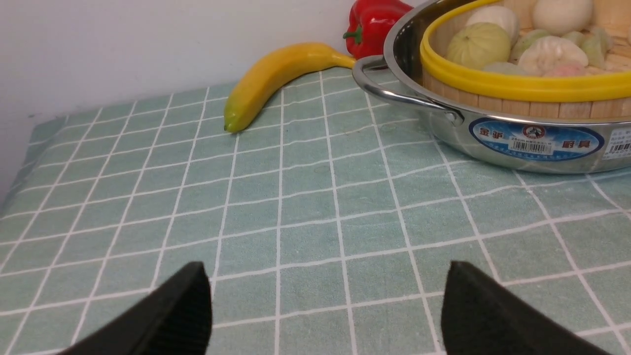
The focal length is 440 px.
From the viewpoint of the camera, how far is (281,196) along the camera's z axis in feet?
1.20

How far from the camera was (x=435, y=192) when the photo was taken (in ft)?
1.11

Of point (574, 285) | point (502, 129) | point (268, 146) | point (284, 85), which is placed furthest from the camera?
point (284, 85)

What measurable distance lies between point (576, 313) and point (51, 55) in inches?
22.59

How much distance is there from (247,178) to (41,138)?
0.30 metres

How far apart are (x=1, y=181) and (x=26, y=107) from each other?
0.12 m

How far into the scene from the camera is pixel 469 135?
318 millimetres

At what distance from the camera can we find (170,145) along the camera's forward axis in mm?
462

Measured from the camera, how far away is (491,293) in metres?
0.10

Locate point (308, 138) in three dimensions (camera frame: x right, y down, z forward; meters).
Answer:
(-0.009, -0.042, 0.425)

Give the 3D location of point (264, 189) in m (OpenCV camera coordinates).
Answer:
(-0.045, 0.005, 0.379)

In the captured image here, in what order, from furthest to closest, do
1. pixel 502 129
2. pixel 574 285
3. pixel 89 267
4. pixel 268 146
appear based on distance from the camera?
pixel 268 146 > pixel 89 267 > pixel 502 129 > pixel 574 285

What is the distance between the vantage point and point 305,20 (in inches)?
20.52

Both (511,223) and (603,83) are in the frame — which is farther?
(511,223)

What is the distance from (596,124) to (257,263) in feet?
0.76

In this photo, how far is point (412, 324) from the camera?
25.8cm

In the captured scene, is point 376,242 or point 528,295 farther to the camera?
point 376,242

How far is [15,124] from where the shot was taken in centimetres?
57.2

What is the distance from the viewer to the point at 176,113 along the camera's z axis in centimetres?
51.2

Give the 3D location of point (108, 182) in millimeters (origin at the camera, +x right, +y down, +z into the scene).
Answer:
(-201, -1, 430)

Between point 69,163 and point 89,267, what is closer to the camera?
point 89,267

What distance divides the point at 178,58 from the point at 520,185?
1.343 ft

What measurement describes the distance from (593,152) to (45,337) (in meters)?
0.38
